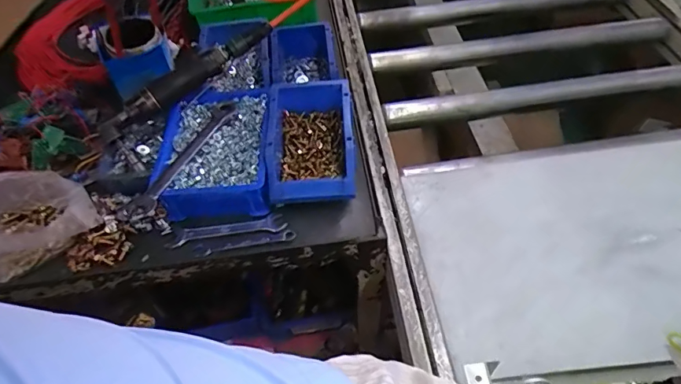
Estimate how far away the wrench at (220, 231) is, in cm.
59.7
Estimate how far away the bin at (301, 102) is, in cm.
64.9
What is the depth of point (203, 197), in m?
0.606
